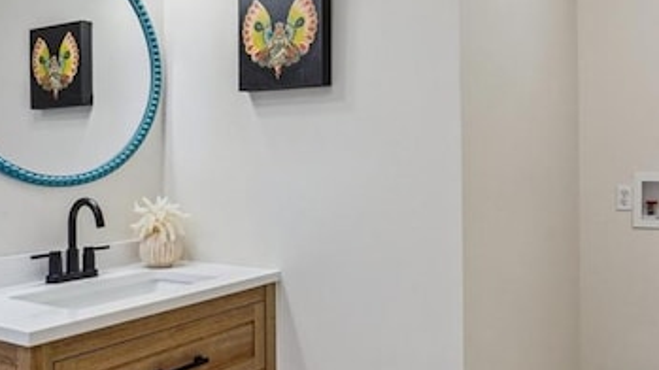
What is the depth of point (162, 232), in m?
1.910
